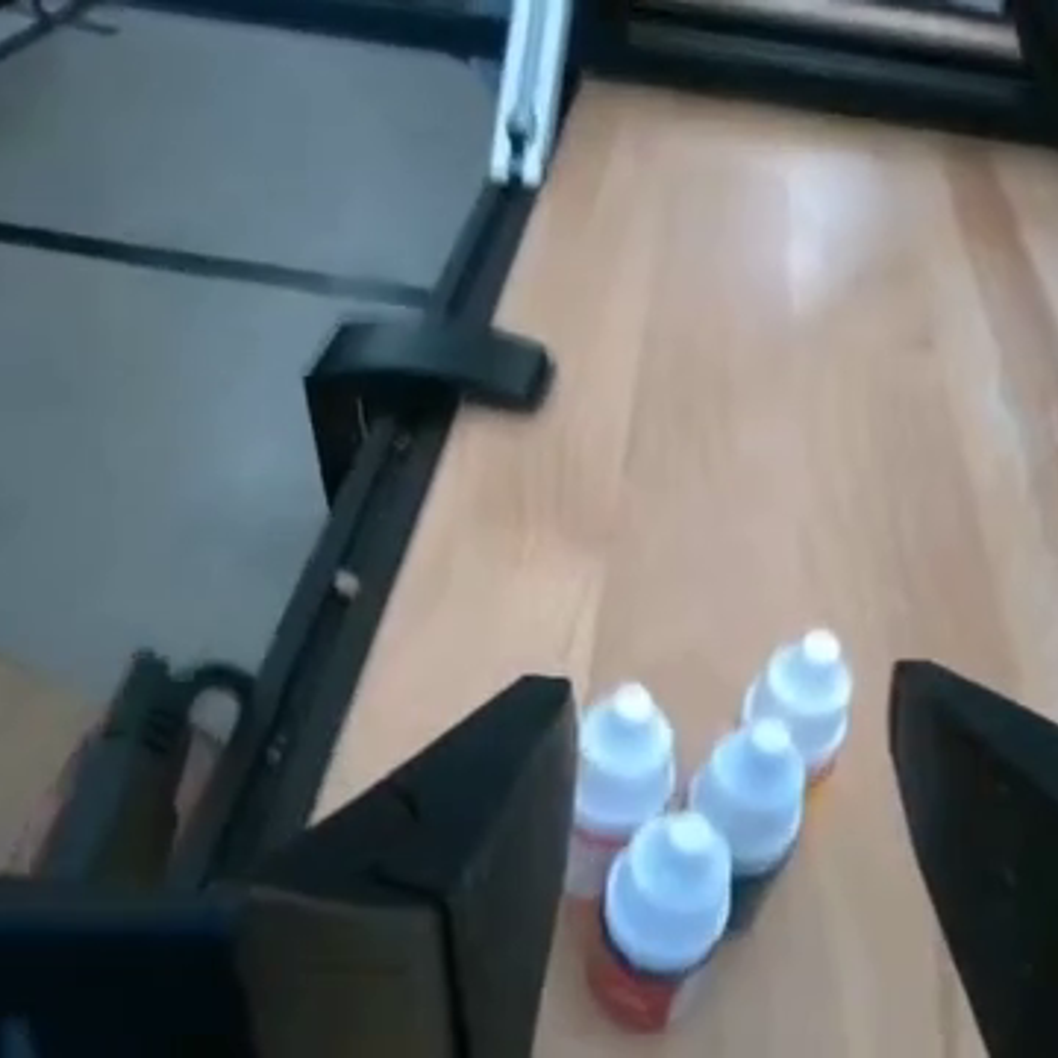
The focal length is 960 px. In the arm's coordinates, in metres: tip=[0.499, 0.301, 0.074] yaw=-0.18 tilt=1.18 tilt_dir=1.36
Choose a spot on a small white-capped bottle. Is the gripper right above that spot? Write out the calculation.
Small white-capped bottle: pixel (671, 880)
Where the gripper would land: (706, 835)
Error right in the image ≈ -0.004 m
Error up in the image ≈ -0.004 m
Image right, in the arm's axes = (cos(yaw), sin(yaw)) = (cos(-0.18), sin(-0.18)) = (0.984, -0.179)
Image up, in the arm's axes = (-sin(yaw), cos(yaw)) = (0.179, 0.984)
Move = error right × image right + error up × image up = -0.004 × (0.984, -0.179) + (-0.004) × (0.179, 0.984) = (-0.005, -0.003) m
Goal = tip + move = (0.499, 0.301) + (-0.005, -0.003) = (0.494, 0.298) m
Distance to move = √((-0.005)² + (-0.003)²) = 0.006 m
Lined up (within 0.02 m)? 0.006 < 0.02, so yes
